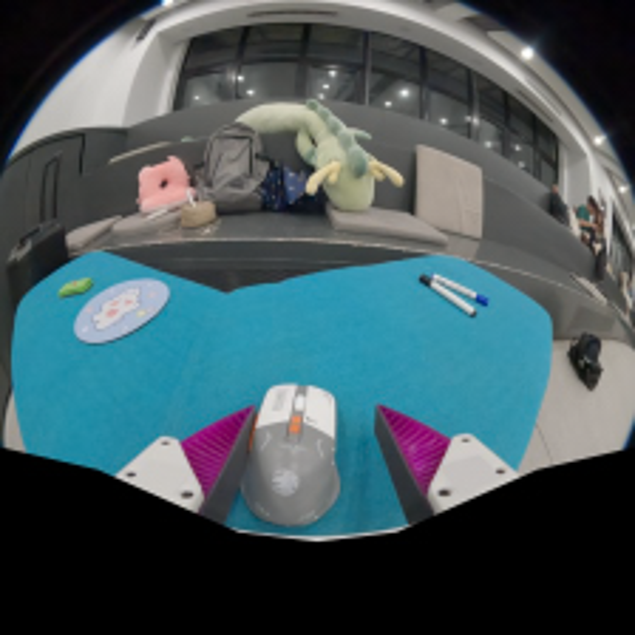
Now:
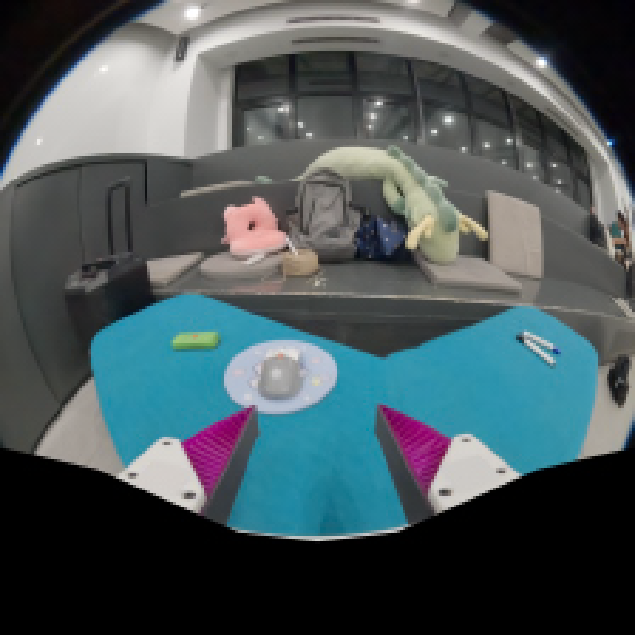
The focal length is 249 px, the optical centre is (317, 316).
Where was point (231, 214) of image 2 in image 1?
[145, 174]
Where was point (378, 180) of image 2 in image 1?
[292, 132]
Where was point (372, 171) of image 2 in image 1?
[287, 124]
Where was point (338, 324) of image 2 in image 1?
[222, 271]
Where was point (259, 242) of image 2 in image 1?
[165, 198]
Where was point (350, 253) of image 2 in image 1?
[253, 203]
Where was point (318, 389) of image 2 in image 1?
[138, 320]
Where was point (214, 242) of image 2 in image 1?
[132, 204]
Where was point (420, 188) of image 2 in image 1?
[333, 136]
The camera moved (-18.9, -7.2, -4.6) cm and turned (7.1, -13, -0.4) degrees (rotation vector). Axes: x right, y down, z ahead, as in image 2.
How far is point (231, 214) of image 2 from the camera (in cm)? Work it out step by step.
Same point in image 1: (145, 174)
Lens distortion: too large to triangulate
Depth ≈ 111.0 cm
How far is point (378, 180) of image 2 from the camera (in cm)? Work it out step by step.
Same point in image 1: (292, 132)
Lens distortion: too large to triangulate
Depth ≈ 109.2 cm
